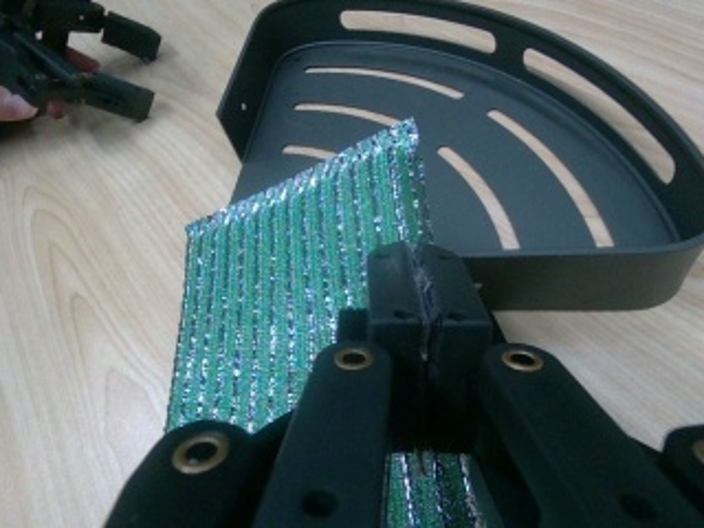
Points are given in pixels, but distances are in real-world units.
Point 170,58 and point 447,119 sit about 250 mm from each other.
Of point 190,141 and point 260,331, the one farther from the camera is point 190,141.
From the viewpoint of this photo, point 522,128 is 262 mm away.
The range from the camera to point 170,58 is 393 mm.
From where the picture was taken, point 361,245 is about 143 mm away.
Of point 447,119 and point 317,289, the one in front from the camera's view is point 317,289.
